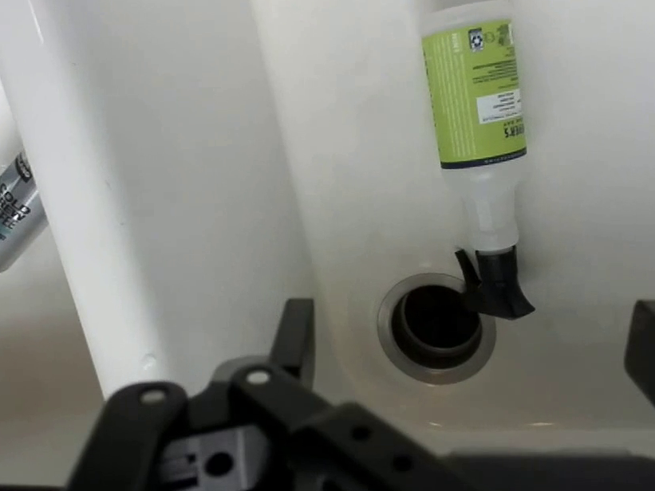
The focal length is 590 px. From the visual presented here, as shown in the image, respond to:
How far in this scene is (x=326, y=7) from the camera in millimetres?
509

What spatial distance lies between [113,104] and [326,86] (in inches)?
8.85

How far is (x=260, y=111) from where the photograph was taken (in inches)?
20.19

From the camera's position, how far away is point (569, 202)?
19.14 inches

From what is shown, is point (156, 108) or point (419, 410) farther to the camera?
point (419, 410)

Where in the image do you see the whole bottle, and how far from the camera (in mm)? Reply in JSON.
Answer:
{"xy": [478, 106], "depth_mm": 429}

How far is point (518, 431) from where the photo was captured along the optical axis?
1.778 ft

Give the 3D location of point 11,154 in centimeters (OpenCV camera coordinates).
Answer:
(-31.5, -9.1, 60.7)

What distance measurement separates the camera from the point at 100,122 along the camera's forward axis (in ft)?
1.10

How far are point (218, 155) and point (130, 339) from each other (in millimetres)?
154

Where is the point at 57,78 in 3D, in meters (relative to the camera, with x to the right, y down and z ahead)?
(-0.145, -0.090, 0.326)

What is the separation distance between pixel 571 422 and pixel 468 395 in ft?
0.32

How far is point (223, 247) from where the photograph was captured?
431 mm

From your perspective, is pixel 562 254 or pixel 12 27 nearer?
pixel 12 27

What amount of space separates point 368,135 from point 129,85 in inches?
8.94

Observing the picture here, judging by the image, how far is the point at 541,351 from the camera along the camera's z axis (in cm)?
52.8

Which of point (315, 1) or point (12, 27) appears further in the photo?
point (315, 1)

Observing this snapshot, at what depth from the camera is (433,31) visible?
43.2 cm
